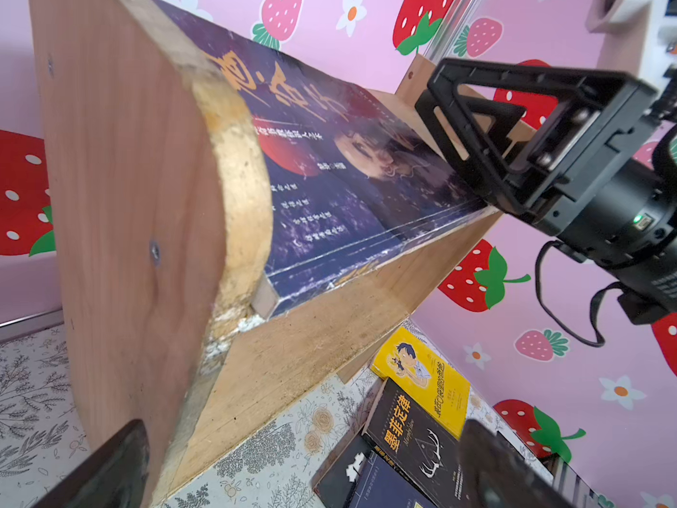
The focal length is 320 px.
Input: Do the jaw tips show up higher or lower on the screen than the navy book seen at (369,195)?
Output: lower
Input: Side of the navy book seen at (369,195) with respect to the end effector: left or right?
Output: right
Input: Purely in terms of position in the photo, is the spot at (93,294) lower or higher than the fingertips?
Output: higher
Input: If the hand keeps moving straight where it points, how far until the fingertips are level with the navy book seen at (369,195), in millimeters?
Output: 88
